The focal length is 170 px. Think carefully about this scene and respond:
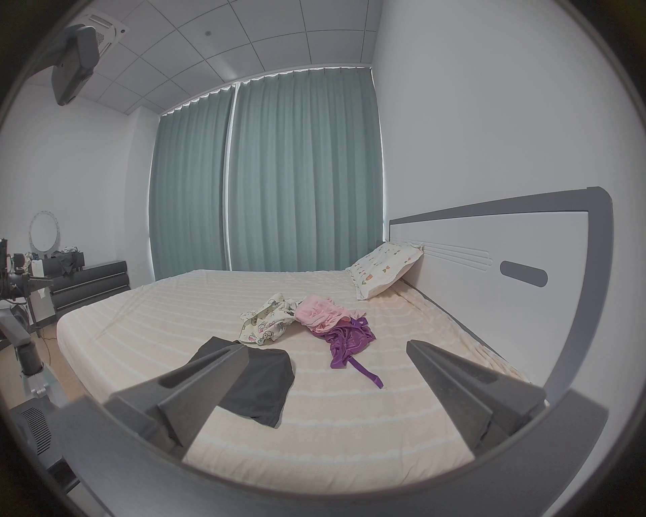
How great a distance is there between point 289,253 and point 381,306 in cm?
133.6

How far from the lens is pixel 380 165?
5.560 feet

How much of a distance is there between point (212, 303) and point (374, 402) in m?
0.90

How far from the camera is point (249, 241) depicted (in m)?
1.94

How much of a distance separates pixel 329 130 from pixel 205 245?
2.04 metres

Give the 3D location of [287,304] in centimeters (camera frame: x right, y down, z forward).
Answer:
(-13.5, 17.1, 64.6)

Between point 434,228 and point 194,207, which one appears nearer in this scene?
point 434,228

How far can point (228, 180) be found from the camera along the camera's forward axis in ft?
6.00

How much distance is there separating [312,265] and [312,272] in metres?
0.38

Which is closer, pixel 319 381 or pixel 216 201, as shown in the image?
pixel 319 381

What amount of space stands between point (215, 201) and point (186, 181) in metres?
0.61

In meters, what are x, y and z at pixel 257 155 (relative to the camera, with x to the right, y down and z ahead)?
(-0.753, -1.201, 1.769)

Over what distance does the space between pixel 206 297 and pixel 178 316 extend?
0.850ft

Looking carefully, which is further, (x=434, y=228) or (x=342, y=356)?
(x=434, y=228)

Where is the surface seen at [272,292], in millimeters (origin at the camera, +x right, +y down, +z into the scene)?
(-311, 207, 1047)

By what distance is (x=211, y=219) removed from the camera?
75.25 inches

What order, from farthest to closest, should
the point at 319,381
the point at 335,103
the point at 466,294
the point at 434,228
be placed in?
the point at 335,103, the point at 434,228, the point at 466,294, the point at 319,381

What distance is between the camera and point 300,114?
1663 mm

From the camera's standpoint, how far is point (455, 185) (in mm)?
576

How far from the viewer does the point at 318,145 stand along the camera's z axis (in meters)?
1.71

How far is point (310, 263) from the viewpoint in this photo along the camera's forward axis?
6.330 feet

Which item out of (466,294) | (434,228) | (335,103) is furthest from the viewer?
(335,103)

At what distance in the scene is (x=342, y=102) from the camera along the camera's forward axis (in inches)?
62.98
